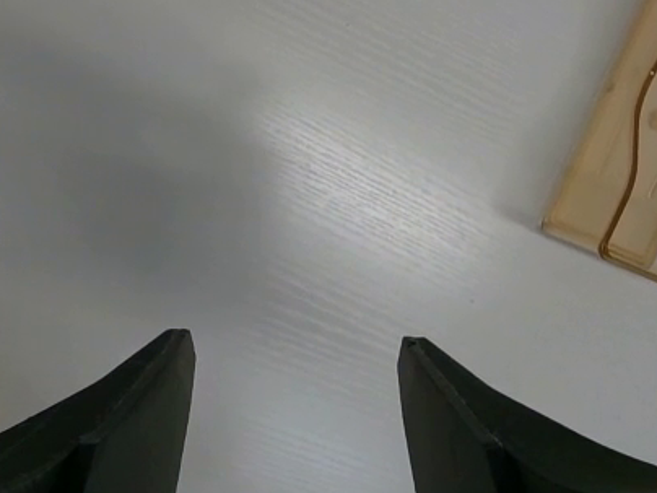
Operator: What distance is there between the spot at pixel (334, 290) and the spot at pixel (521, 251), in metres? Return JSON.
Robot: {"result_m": 0.102}
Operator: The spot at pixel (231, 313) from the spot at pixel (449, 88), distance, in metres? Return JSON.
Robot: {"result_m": 0.158}
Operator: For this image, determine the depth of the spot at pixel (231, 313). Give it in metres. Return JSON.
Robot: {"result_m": 0.326}
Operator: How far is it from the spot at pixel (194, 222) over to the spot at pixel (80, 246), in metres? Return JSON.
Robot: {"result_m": 0.057}
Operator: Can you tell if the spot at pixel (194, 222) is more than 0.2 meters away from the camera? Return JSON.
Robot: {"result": true}
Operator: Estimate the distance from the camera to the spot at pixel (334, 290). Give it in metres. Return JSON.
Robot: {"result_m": 0.332}
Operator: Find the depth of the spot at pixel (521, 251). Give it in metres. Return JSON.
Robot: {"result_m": 0.344}
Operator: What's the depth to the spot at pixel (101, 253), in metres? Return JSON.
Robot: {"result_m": 0.310}
